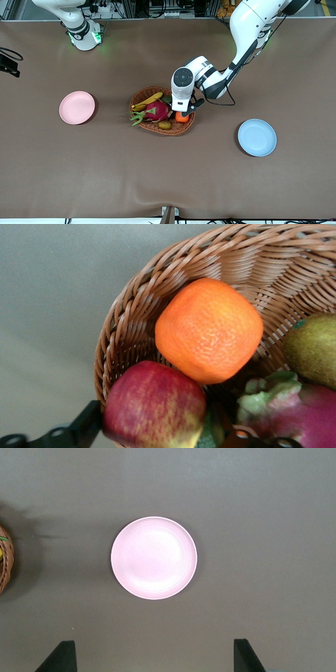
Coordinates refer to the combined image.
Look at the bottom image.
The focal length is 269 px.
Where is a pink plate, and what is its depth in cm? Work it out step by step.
Pixel: (153, 558)
Opposite edges: (110, 558), (197, 558)
Size in the image = 197 - 110 = 87 px
Physical size ~ 19.8 cm
Depth = focal length * physical size / size in the image = 269 * 19.8 / 87 = 61.2 cm
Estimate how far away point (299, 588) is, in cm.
66.5
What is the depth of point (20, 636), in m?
0.666
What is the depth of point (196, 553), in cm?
61.8
